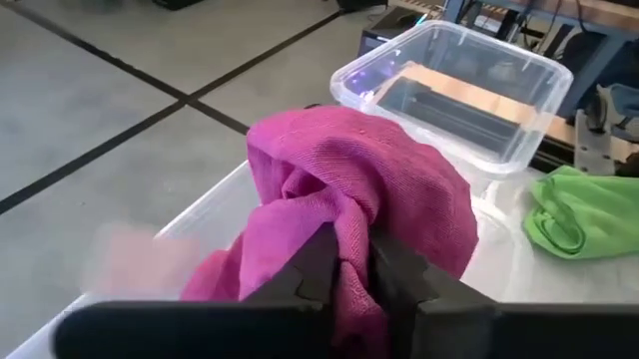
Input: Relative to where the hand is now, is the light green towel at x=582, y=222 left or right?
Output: right
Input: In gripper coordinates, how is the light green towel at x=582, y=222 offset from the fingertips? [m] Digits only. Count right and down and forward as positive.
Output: [0.290, 0.114, 0.235]
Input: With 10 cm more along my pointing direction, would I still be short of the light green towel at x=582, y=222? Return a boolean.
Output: True
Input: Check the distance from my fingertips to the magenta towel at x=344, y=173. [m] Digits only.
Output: 0.026
